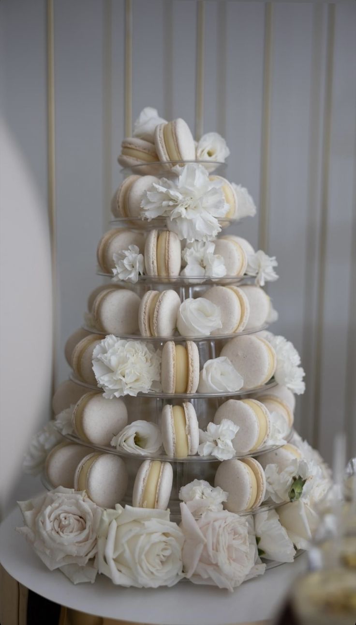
(1) How far is the macaron shell at pixel 64,463 from where the picture was taken?
Solution: 78.9 centimetres.
(2) Please tell me the depth of the white carnation at pixel 187,203 as seen from the camera.
Solution: 74.1 centimetres.
(3) what is distance between the white carnation at pixel 187,203 and the macaron tower at pixel 172,375
Solution: 14.5 centimetres.
(4) In three-dimensional space, how far apart are the macaron at pixel 102,478 and the pale cream macaron at pixel 98,418?
Solution: 5.2 centimetres.
